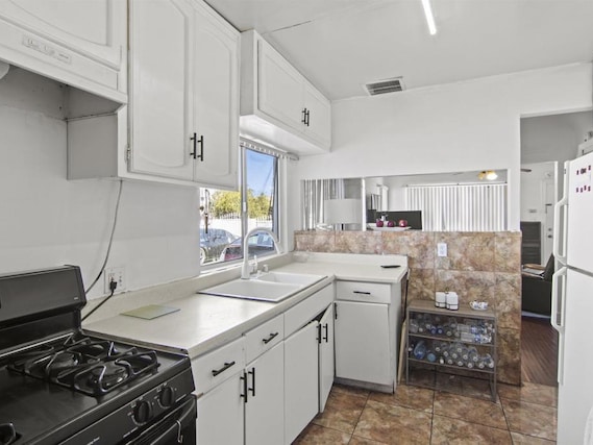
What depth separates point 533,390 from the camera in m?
2.74

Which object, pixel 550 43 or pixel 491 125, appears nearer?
pixel 550 43

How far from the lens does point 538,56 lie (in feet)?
8.41

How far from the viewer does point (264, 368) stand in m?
1.67

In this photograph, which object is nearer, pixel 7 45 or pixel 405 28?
pixel 7 45

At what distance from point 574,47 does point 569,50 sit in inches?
1.9

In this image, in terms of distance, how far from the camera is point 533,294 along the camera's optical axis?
434cm

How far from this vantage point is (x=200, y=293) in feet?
6.77

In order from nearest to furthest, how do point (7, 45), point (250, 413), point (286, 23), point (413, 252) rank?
point (7, 45)
point (250, 413)
point (286, 23)
point (413, 252)

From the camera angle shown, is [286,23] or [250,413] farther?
[286,23]

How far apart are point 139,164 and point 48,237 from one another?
0.45 m

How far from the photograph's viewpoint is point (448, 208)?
301cm

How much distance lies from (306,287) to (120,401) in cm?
136

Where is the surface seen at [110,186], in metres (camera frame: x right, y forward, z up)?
(-0.84, 1.65, 0.17)

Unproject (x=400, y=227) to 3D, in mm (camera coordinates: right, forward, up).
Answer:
(897, 3165, -45)

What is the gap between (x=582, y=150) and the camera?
2860 millimetres

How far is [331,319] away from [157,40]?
1994mm

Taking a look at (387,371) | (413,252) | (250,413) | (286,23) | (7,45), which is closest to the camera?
(7,45)

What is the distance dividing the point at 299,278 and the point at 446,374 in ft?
4.85

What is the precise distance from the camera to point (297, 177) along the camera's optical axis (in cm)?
355

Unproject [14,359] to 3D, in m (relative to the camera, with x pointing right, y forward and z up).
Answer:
(-0.89, 1.14, -0.43)

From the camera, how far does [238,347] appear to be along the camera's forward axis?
1.48m

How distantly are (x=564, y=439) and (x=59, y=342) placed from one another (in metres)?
2.33
